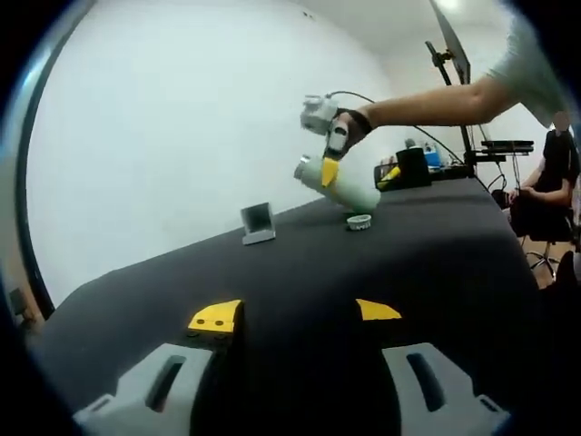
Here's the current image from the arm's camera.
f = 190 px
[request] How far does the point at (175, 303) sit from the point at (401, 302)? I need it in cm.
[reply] ~22.0 centimeters.
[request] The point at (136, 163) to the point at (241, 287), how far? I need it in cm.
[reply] ~51.0 centimeters.
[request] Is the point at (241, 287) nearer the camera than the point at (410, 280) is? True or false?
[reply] False.
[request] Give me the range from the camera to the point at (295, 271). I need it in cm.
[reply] ~20.6 centimeters.
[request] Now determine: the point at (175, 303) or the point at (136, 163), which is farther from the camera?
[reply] The point at (136, 163).
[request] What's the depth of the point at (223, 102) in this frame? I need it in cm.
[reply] ~58.4 centimeters.
